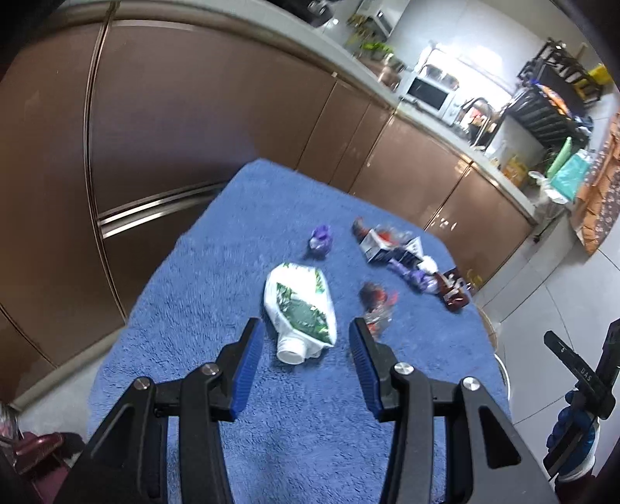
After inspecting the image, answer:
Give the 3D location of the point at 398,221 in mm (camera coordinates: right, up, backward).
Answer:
(244, 102, -588)

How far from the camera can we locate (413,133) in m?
0.932

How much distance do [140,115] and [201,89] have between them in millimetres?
106

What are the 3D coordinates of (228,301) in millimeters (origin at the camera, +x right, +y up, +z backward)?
(-84, -44, -244)

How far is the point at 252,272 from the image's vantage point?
285 millimetres

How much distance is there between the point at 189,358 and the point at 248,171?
0.402 meters

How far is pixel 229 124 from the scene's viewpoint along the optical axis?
0.382 metres

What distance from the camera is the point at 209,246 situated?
28.3 cm

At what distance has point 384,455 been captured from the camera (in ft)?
0.566

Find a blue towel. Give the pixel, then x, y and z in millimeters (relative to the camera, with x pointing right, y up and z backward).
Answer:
(217, 279), at (-101, -21, -256)

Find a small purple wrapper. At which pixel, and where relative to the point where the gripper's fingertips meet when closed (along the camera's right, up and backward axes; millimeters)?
(321, 241), offset (21, 62, -209)

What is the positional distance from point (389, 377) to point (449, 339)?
355 mm

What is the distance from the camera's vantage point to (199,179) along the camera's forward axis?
16.56 inches

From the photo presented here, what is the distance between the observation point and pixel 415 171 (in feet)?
3.313

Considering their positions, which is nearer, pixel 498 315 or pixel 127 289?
pixel 127 289

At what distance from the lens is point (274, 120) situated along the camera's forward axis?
1.521 feet

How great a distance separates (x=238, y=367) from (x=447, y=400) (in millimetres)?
77

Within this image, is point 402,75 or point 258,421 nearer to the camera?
point 258,421

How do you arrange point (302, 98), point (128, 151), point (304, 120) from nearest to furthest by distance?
point (128, 151) → point (302, 98) → point (304, 120)
